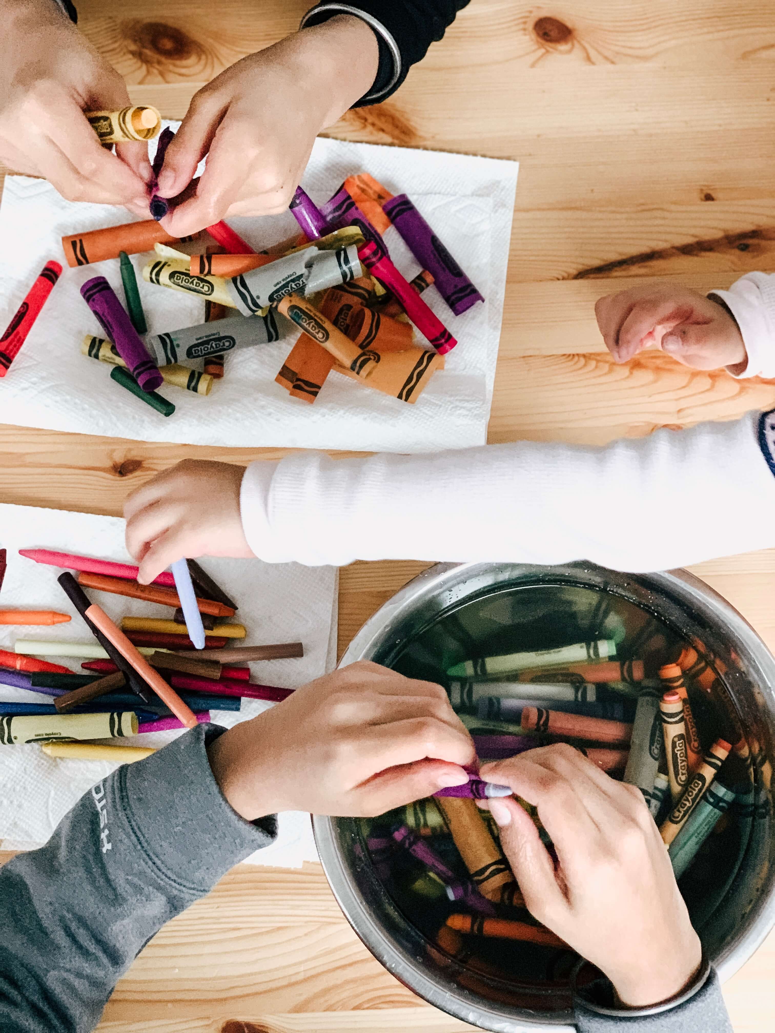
Question: Measured side to side, is the red crayon at [230, 688] larger than 2 centimeters? (Y/N)
Answer: N

Question: Check the length of the pink crayon at [91, 565]. Reply in plain English.
Answer: It measures roughly 8.6 centimeters.

Question: How wide is the tan crayon at [148, 593], so I know how far to open the claw? Reply in plain English.
Answer: It measures about 0.9 centimeters.

